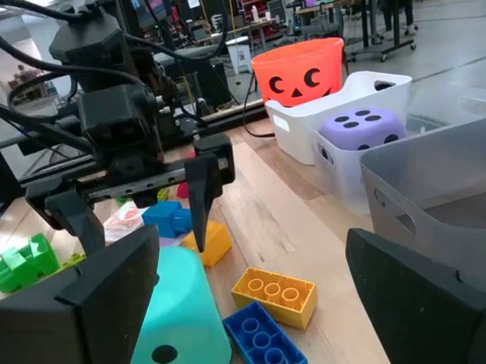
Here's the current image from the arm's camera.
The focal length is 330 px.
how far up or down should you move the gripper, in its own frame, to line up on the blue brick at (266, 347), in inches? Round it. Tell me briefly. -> Move the gripper 5 inches down.
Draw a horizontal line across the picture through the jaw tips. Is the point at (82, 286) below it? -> Yes.
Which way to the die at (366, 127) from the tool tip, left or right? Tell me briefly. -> Measured against the claw, the die at (366, 127) lies right.
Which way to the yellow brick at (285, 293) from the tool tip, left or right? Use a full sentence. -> Measured against the claw, the yellow brick at (285, 293) lies right.
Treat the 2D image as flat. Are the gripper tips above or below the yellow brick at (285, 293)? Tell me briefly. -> In the 2D image, the gripper tips are above the yellow brick at (285, 293).
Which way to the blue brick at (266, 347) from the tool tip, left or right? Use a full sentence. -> Measured against the claw, the blue brick at (266, 347) lies right.
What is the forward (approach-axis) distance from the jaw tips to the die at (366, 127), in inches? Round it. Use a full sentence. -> Along the tool axis, the die at (366, 127) sits beyond the tool tip by 10 inches.
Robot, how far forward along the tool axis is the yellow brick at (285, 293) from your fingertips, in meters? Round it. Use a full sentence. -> Moving straight along its axis, the tool tip reaches the level of the yellow brick at (285, 293) after 0.12 meters.
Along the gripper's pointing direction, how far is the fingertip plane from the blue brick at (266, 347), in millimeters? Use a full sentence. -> The approach depth from the fingertips to the blue brick at (266, 347) is about 76 millimeters.
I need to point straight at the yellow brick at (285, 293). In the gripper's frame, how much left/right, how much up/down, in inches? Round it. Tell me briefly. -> Shift 2 inches to the right and 5 inches down.
